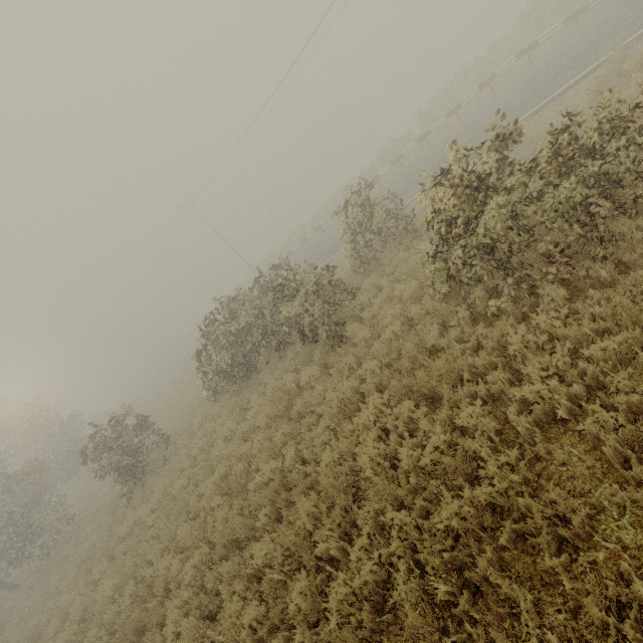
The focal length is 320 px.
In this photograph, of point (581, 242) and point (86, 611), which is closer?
point (581, 242)

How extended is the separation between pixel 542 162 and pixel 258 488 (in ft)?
29.8

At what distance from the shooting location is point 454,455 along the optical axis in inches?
189

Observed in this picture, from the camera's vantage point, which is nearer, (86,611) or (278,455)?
(278,455)

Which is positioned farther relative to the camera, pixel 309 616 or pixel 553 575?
pixel 309 616

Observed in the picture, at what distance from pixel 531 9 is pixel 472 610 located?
1153 inches

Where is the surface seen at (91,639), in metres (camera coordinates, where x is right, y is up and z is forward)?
(-5.94, -8.23, 8.32)

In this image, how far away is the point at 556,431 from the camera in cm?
428

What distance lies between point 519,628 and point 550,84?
16.2 metres

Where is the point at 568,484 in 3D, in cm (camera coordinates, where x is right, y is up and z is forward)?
(267, -177, 348)

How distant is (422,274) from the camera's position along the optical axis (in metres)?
9.43

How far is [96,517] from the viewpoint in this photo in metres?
17.0

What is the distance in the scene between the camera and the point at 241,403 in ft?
42.4

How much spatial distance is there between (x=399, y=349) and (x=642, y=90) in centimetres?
568

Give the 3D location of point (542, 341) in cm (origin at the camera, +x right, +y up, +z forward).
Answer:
(335, -30, 489)

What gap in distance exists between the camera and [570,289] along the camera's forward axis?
5656 mm

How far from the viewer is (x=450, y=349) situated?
6.72 metres

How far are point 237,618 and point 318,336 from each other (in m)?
7.34

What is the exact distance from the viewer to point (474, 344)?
6250 millimetres

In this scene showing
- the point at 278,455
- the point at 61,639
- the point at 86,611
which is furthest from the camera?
the point at 86,611

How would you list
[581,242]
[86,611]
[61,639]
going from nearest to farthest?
1. [581,242]
2. [61,639]
3. [86,611]
